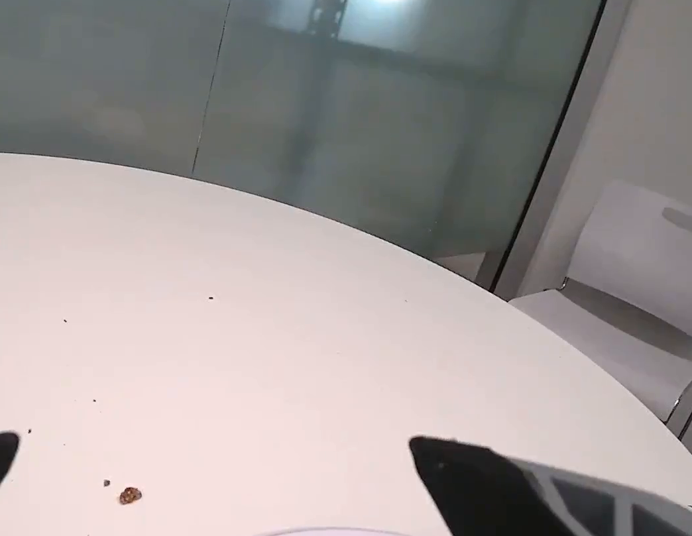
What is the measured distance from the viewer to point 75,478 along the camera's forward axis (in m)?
0.308

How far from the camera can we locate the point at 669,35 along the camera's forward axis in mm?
1907

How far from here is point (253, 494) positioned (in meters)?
0.349

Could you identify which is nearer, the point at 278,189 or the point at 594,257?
the point at 278,189

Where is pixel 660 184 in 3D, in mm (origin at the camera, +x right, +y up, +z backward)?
(937, 246, -1999)

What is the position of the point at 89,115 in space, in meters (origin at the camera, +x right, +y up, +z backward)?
(-0.381, 0.236, -0.927)

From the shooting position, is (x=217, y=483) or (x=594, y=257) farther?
(x=594, y=257)

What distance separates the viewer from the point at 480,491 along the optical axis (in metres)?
0.096

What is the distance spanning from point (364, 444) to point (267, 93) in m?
0.865

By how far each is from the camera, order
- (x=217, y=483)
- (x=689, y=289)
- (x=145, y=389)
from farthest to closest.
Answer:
(x=689, y=289)
(x=145, y=389)
(x=217, y=483)

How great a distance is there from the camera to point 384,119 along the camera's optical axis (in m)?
1.448

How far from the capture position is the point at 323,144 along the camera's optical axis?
4.395ft

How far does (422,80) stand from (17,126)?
92.7 centimetres

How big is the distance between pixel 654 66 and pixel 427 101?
84.5 cm

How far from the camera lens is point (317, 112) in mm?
1282

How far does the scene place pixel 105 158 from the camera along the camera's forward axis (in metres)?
0.980

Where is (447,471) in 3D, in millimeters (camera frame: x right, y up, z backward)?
(16, -31, -102)

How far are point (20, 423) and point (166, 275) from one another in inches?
9.93

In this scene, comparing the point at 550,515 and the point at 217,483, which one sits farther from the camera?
the point at 217,483

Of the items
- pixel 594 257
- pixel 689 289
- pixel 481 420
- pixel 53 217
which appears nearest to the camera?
pixel 481 420

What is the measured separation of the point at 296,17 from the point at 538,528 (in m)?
1.159

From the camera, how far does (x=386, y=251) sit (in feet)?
2.754

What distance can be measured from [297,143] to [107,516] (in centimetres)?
105.4
